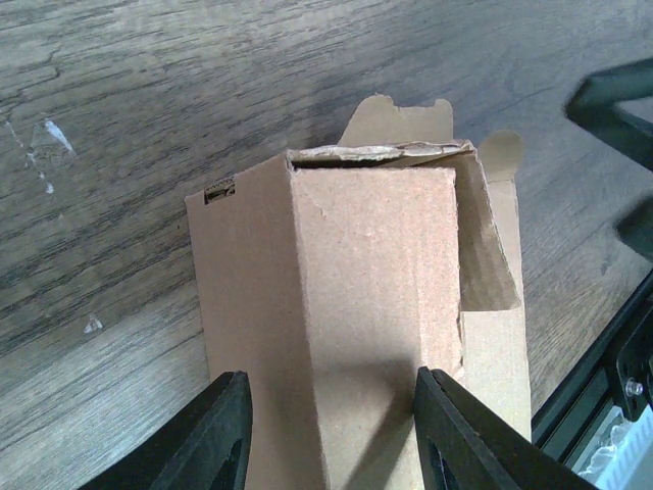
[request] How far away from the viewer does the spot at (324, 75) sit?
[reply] Depth: 18.1 centimetres.
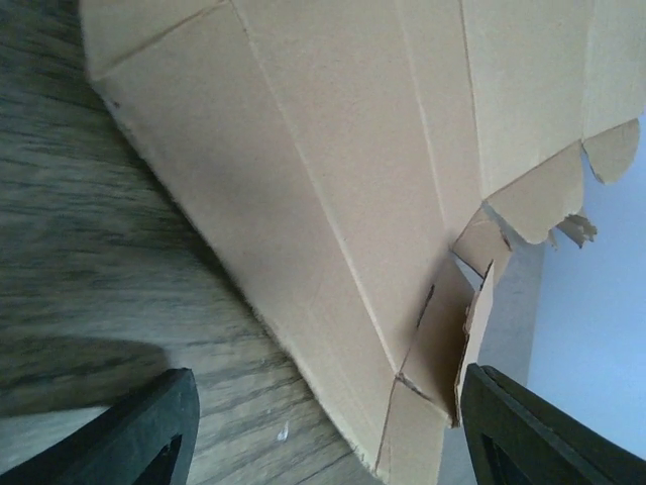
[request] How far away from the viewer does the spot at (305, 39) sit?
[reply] Depth: 11.9 centimetres.
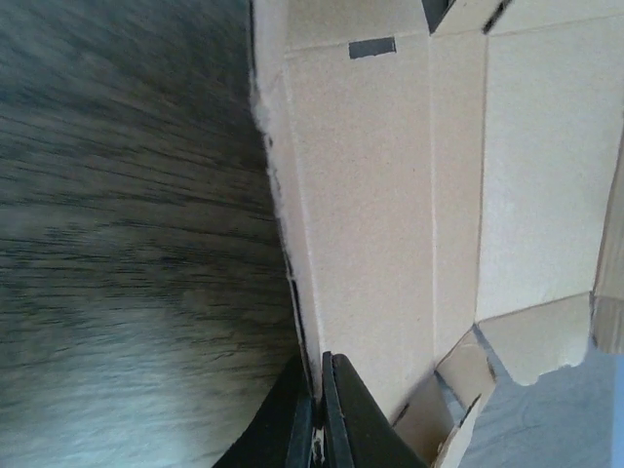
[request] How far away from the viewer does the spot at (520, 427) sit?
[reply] Depth: 32.1 centimetres.
